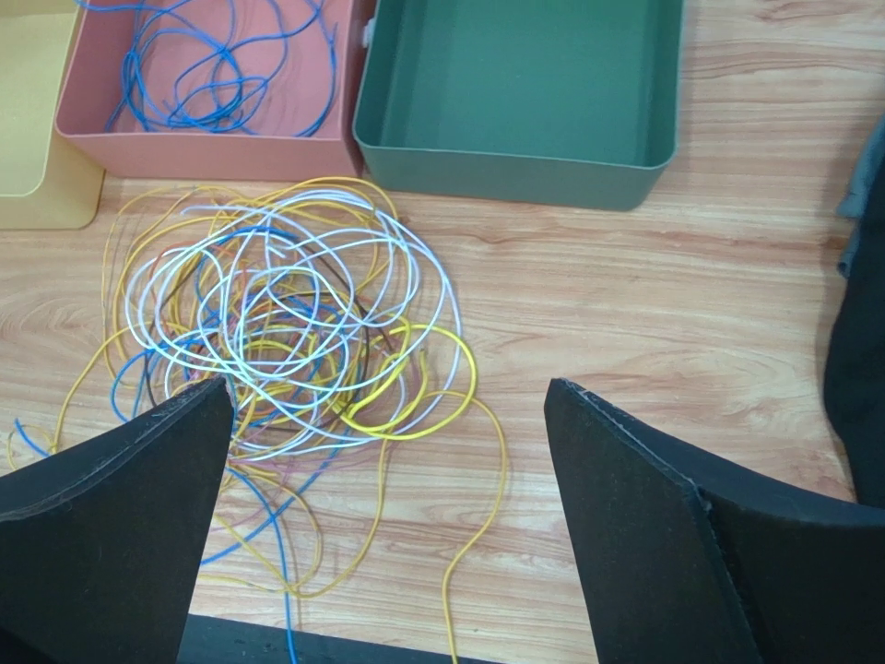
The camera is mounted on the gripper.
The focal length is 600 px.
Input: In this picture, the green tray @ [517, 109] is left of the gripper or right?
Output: Right.
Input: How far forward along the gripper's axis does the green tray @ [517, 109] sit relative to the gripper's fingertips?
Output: 29.1cm.
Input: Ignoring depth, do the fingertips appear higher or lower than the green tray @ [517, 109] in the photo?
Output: Lower.
